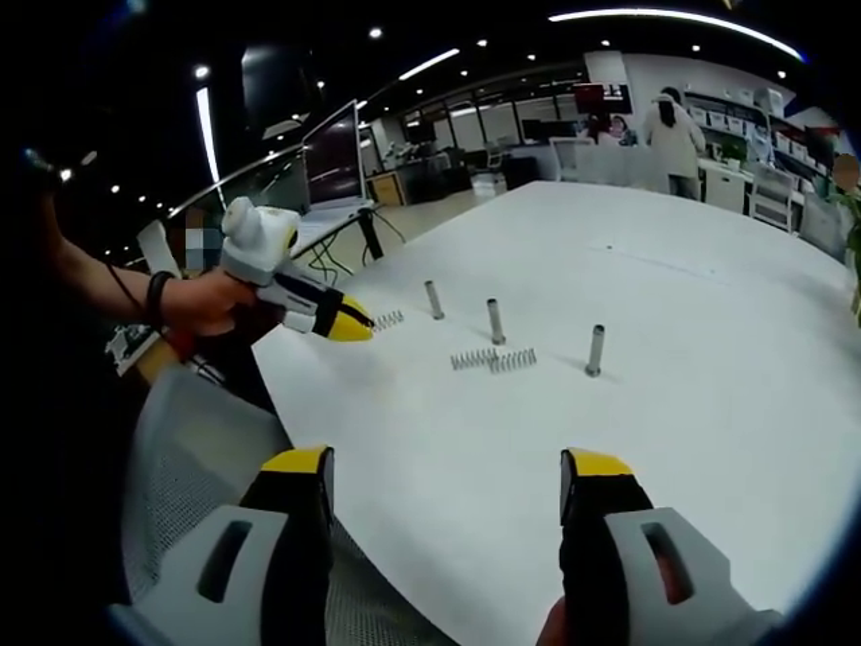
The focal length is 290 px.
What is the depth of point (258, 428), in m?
0.292
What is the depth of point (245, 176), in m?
4.210
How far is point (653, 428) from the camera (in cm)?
19.1
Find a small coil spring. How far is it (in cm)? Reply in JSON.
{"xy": [518, 360], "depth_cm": 30.5}
